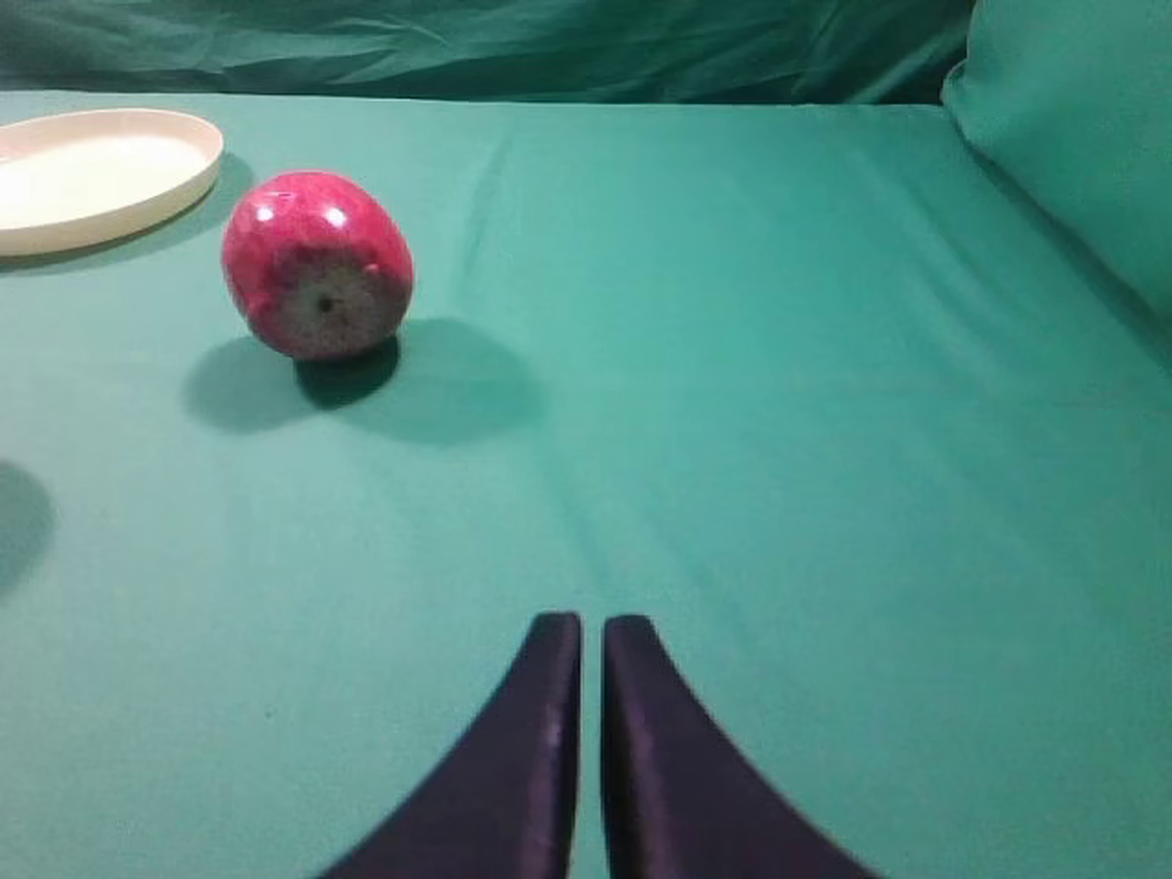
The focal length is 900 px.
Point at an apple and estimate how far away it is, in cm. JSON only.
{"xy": [317, 264], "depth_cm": 36.3}
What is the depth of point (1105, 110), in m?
0.443
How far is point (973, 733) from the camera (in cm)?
26.0
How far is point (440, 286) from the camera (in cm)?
46.5
